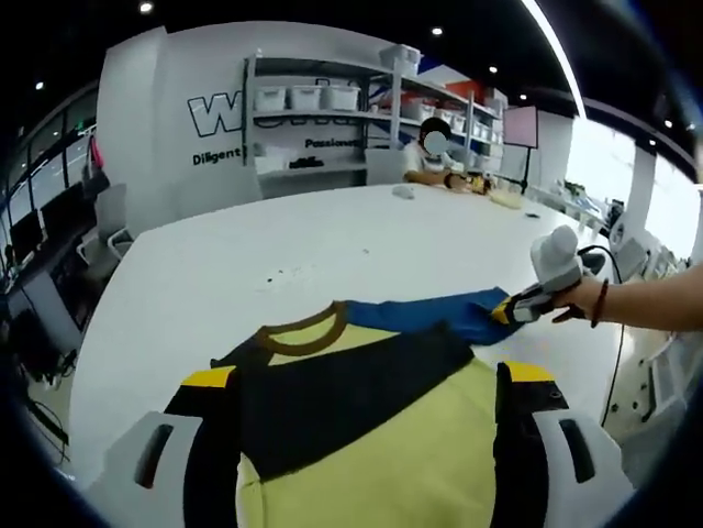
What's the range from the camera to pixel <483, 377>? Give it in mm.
251 mm
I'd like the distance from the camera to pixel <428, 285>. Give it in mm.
434 mm
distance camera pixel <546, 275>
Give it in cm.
22.2 cm
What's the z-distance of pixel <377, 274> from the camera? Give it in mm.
459 mm
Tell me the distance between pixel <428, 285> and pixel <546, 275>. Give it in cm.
23.6 cm
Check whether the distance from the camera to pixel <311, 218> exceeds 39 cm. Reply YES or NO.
YES
